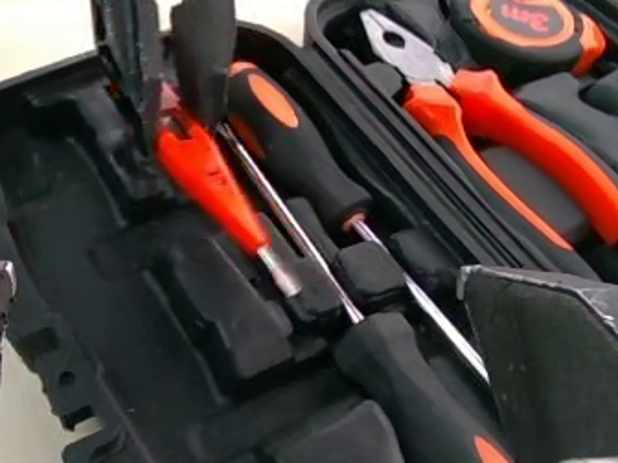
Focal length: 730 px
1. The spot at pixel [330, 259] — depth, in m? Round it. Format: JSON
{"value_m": 0.24}
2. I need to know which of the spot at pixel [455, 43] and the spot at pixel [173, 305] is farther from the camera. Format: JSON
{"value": "spot at pixel [455, 43]"}
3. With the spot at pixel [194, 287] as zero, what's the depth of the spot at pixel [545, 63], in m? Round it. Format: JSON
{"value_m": 0.09}
